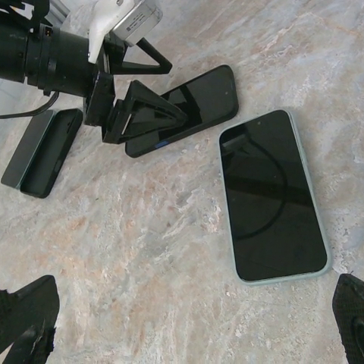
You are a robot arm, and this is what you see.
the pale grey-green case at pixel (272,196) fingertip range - 164 millimeters
